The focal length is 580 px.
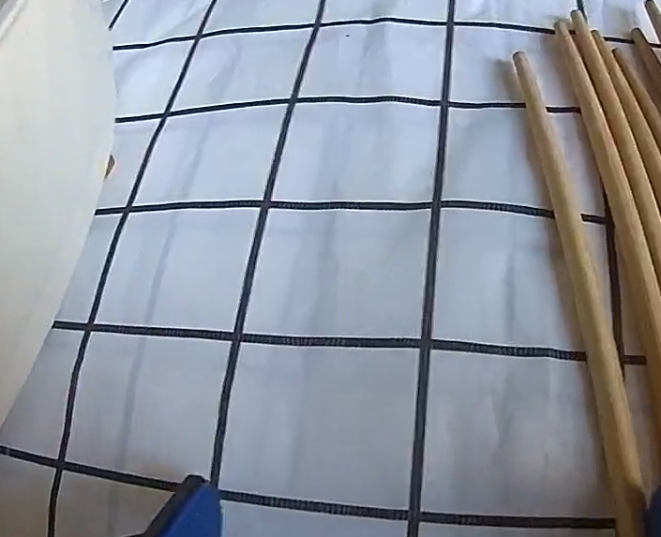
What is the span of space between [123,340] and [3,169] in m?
0.060

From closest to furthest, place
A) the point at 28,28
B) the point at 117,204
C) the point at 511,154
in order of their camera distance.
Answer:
the point at 28,28
the point at 511,154
the point at 117,204

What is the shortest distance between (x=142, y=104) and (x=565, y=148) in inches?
5.69

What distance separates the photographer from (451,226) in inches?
5.75

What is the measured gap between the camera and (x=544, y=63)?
170 millimetres

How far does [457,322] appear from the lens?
0.438 feet

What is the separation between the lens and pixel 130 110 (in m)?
0.196

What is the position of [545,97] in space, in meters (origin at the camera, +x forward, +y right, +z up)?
(0.163, 0.064, 0.054)

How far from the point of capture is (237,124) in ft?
0.587

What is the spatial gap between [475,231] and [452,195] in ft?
0.042

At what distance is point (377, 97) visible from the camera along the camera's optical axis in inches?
6.80

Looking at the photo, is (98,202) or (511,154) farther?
(98,202)

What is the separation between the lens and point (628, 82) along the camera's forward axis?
0.521 ft

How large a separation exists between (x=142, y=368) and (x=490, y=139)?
4.52 inches

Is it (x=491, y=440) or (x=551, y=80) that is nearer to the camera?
(x=491, y=440)

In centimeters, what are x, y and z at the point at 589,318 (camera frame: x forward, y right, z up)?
(12.5, 6.1, -1.1)

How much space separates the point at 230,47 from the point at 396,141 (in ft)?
0.265

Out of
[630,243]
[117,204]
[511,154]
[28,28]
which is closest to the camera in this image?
[28,28]

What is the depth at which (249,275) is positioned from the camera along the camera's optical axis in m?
0.151

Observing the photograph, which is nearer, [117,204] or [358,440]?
[358,440]

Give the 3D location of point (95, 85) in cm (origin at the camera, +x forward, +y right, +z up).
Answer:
(15.2, -7.0, 5.3)

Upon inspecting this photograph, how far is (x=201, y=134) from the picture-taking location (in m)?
0.180

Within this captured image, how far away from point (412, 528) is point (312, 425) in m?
0.033
